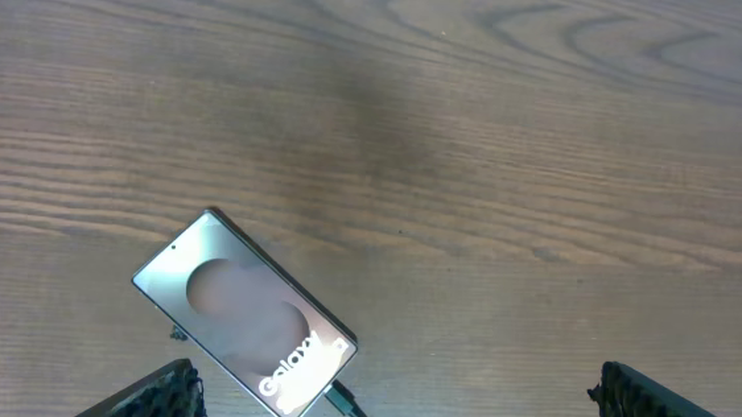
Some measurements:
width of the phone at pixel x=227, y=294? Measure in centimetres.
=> About 8.2 centimetres
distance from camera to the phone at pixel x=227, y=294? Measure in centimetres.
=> About 32.9 centimetres
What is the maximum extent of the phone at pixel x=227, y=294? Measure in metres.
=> About 0.164 metres
